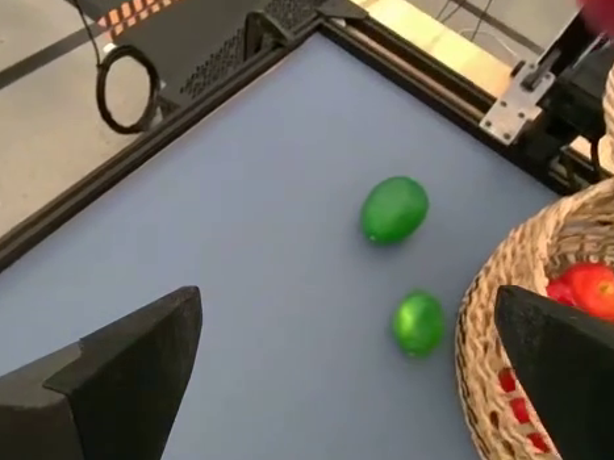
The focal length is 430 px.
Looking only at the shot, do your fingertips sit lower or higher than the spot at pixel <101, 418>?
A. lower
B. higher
B.
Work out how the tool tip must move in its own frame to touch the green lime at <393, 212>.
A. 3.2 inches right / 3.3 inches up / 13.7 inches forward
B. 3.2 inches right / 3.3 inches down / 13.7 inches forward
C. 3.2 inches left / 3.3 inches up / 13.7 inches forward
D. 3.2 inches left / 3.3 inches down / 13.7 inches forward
B.
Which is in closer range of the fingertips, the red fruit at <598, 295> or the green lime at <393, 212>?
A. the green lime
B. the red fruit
A.
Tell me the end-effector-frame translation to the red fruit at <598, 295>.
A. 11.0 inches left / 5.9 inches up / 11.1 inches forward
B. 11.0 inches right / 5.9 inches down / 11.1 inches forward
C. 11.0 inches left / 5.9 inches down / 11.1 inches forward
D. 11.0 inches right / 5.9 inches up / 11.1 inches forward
B.
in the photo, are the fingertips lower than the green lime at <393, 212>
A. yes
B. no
A.
